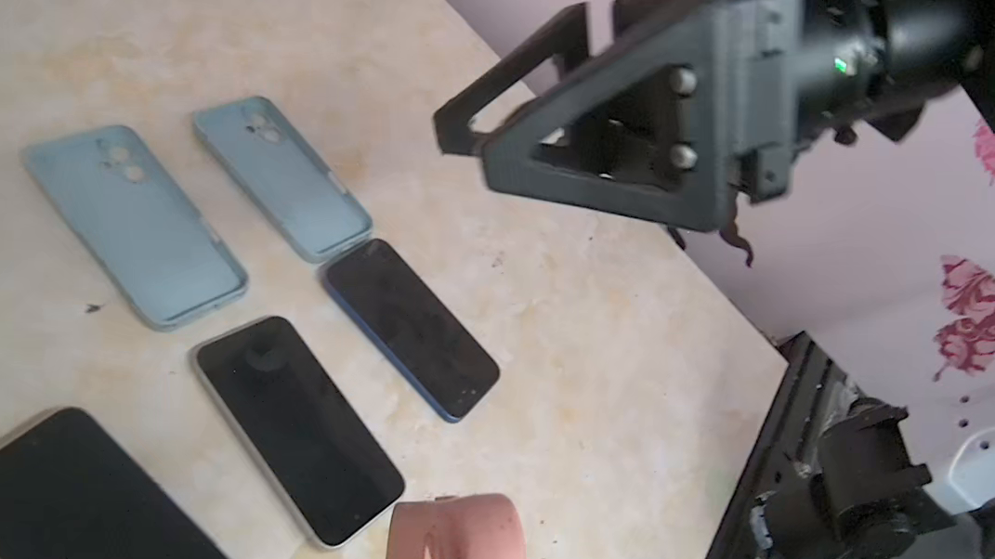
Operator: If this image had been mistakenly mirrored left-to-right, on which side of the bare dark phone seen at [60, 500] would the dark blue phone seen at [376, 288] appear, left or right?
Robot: left
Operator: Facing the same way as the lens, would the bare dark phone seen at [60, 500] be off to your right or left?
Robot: left
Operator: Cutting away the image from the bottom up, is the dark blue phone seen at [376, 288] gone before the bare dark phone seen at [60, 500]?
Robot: no
